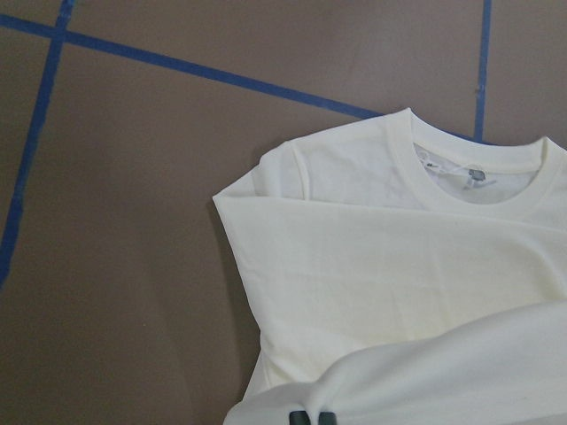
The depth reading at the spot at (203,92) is 363 mm.
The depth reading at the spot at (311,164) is 379 mm.
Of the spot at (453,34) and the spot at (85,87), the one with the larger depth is the spot at (453,34).
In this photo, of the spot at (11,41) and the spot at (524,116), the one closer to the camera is the spot at (11,41).
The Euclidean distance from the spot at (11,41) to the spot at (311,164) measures 267 mm.
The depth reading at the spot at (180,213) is 350 mm.
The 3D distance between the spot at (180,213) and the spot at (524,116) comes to 376 mm.
